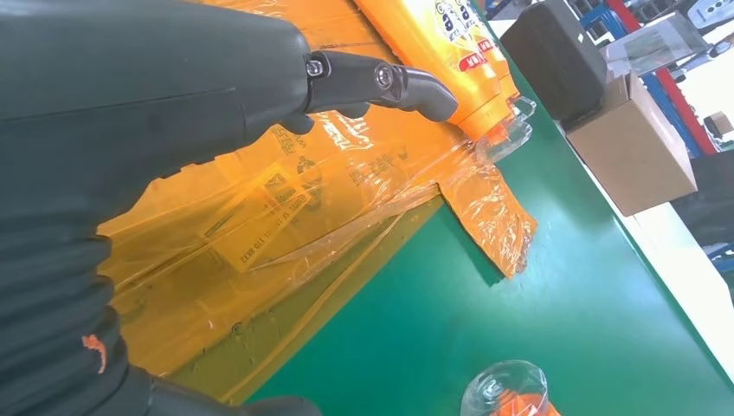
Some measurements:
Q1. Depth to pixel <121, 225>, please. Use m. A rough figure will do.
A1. Approximately 0.17 m.

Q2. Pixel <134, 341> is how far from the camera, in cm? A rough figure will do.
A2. Approximately 16 cm.

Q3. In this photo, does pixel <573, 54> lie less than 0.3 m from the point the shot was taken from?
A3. Nope.

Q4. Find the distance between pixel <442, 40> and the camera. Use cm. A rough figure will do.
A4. Approximately 37 cm.

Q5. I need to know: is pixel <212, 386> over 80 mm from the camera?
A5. Yep.

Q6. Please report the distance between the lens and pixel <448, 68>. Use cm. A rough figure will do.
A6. Approximately 37 cm.

